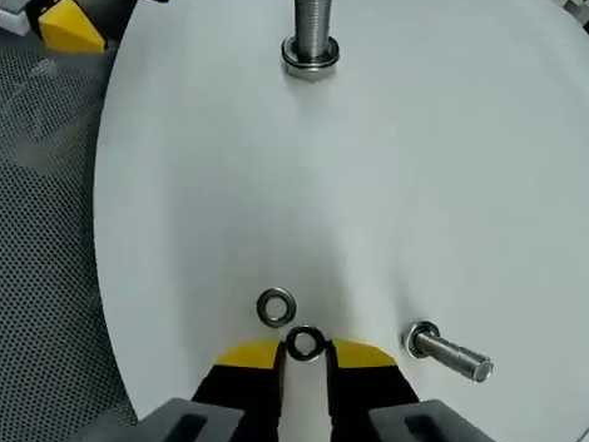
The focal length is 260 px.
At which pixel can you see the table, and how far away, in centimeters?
[479,177], 13.8 centimeters

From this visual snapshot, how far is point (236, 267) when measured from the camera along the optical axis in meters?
0.131

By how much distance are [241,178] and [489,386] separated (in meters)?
0.203

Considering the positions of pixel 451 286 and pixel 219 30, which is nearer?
pixel 451 286

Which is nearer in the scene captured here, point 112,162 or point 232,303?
point 232,303

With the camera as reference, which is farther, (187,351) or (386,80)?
(386,80)

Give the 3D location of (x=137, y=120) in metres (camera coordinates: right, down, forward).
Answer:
(-0.111, -0.071, 0.154)

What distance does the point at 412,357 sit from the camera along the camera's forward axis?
112 mm

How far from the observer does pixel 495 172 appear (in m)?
0.138

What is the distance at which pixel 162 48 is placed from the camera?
17.1 cm

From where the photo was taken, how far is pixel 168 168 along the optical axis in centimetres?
14.4

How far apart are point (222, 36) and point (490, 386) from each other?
0.319 metres

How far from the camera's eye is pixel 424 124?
0.478 ft

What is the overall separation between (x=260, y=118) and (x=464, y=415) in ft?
0.747

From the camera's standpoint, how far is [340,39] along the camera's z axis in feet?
0.538

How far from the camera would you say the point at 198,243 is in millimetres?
134

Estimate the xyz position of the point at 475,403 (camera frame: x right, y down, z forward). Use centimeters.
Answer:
(11.5, 11.6, 10.8)

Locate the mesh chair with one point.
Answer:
(3, 277)

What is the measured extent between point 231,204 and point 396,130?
0.106m
